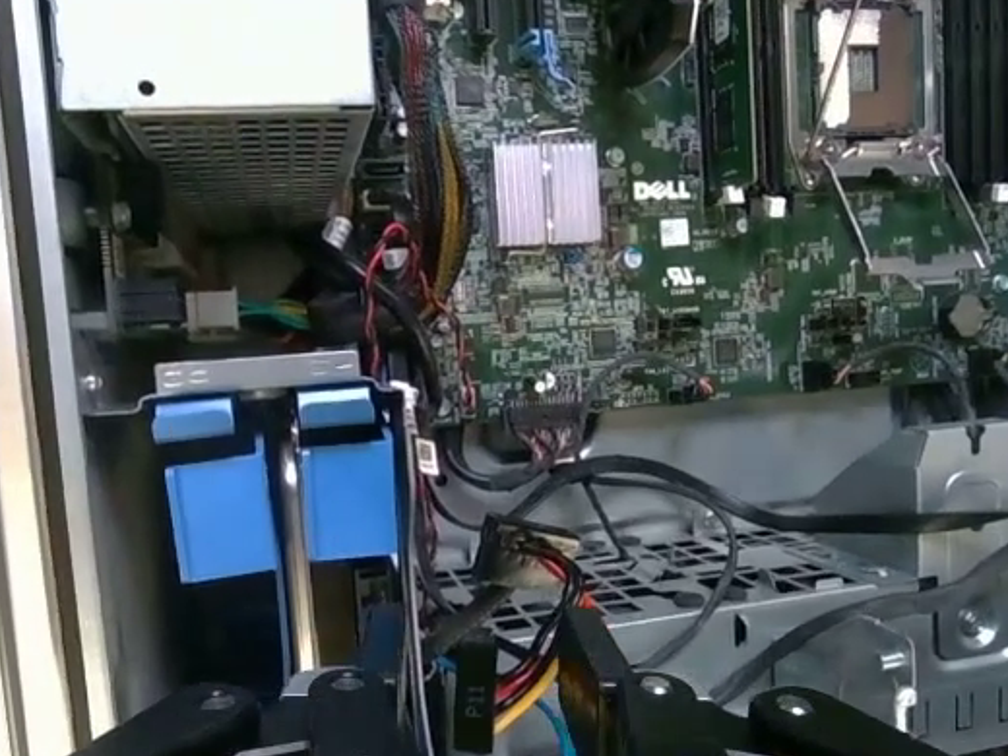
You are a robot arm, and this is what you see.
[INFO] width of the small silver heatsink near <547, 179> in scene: 4.6 cm.
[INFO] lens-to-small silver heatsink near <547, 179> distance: 30.9 cm.
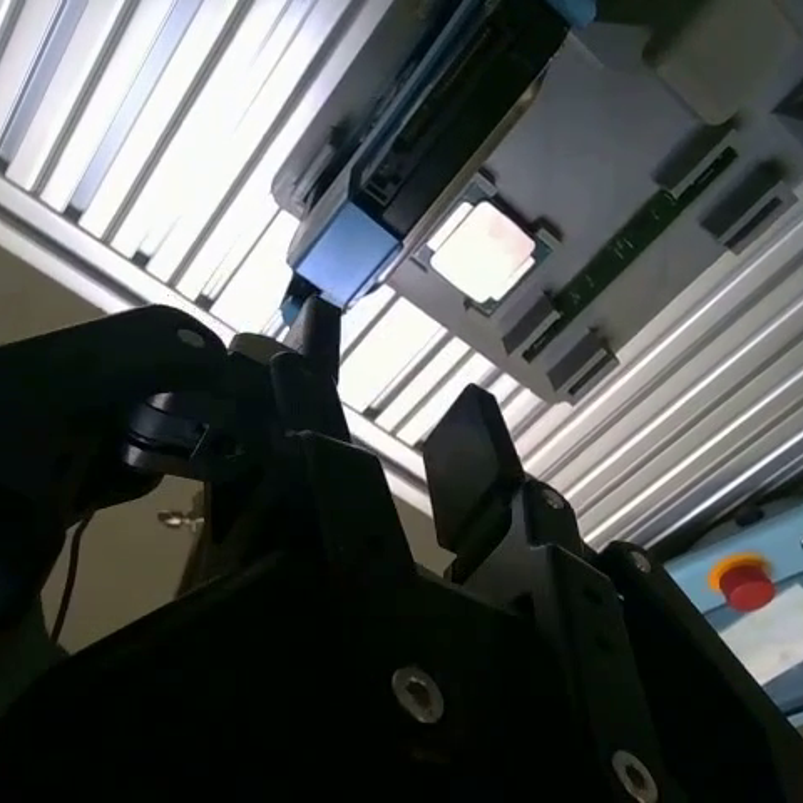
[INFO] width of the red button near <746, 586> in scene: 2.7 cm.
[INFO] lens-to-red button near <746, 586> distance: 39.8 cm.
